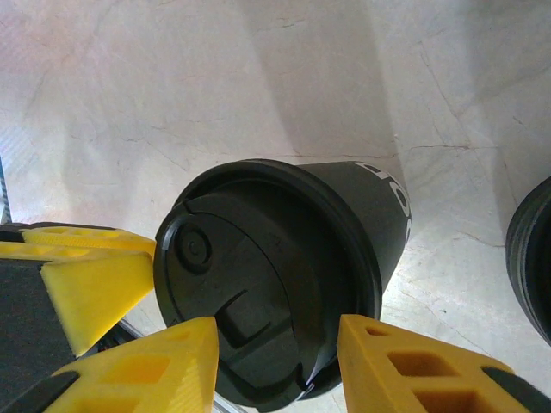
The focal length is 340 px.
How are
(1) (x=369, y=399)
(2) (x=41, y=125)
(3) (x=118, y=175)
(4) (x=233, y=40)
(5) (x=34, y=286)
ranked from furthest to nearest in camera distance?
(2) (x=41, y=125) > (3) (x=118, y=175) > (4) (x=233, y=40) > (5) (x=34, y=286) > (1) (x=369, y=399)

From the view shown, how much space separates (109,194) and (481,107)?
352mm

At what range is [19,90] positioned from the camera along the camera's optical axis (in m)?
0.44

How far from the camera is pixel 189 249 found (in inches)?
4.52

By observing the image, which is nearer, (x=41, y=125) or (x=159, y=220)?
(x=159, y=220)

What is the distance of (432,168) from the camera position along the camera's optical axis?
18.1 cm

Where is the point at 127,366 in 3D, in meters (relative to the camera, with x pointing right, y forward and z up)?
(-0.030, 0.070, -0.033)

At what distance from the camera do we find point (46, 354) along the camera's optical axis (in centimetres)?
11.4

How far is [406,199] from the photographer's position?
0.610ft

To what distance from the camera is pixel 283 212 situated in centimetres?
9.8

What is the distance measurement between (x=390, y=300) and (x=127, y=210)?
0.28m

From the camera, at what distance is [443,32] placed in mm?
163

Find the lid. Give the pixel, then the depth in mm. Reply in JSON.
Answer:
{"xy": [280, 361], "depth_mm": 100}

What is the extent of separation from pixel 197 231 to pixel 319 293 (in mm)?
45

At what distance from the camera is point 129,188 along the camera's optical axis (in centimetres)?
34.7

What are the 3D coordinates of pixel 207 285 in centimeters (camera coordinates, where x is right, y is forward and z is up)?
(-2.2, 11.3, -2.6)

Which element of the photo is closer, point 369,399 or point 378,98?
point 369,399
